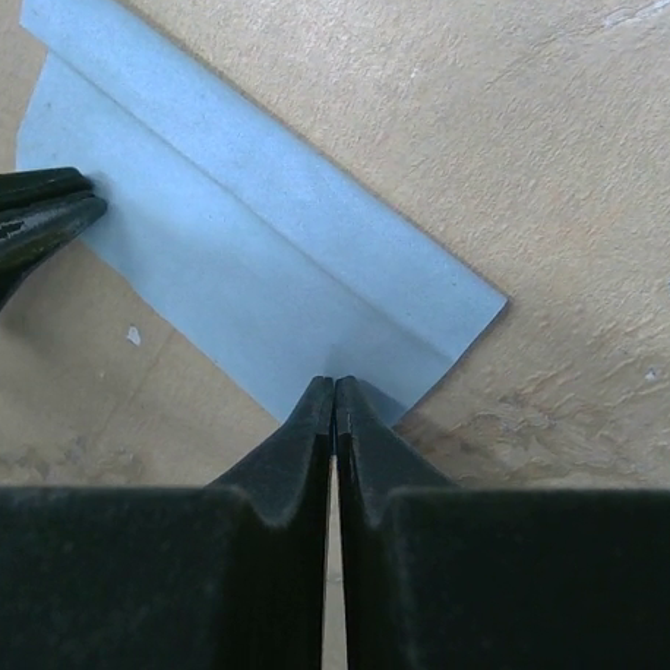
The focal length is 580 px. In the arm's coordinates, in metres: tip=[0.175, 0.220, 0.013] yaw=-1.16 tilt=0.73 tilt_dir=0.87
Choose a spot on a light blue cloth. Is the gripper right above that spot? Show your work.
Light blue cloth: at (252, 243)
Where the gripper would land: (340, 383)
Error right in the picture ~ -0.023 m
Error up in the picture ~ 0.036 m
Picture right, in the arm's axes = (cos(yaw), sin(yaw)) = (cos(-1.16), sin(-1.16)) = (0.399, -0.917)
Picture up, in the arm's axes = (-sin(yaw), cos(yaw)) = (0.917, 0.399)
Move = error right * picture right + error up * picture up = -0.023 * (0.399, -0.917) + 0.036 * (0.917, 0.399) = (0.024, 0.035) m
Target = tip + move = (0.175, 0.220) + (0.024, 0.035) = (0.199, 0.255) m
Distance to move = sqrt(0.024**2 + 0.035**2) = 0.042 m
Lined up (within 0.02 m)? 0.042 >= 0.02, so no
